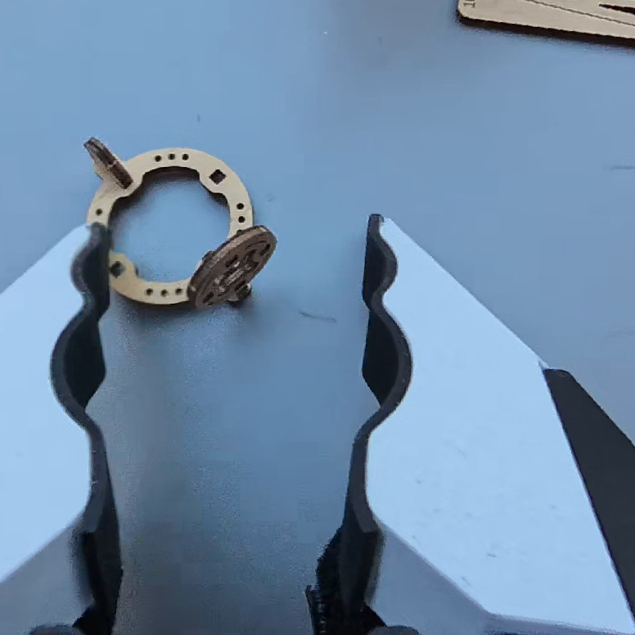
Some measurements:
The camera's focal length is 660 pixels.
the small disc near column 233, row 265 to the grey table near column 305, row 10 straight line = 8.3 cm
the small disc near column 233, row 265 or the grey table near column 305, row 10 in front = The small disc
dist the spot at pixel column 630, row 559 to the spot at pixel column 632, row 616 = 0.6 cm
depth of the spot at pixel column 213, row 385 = 14.9 cm
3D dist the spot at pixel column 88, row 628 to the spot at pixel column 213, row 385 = 5.6 cm
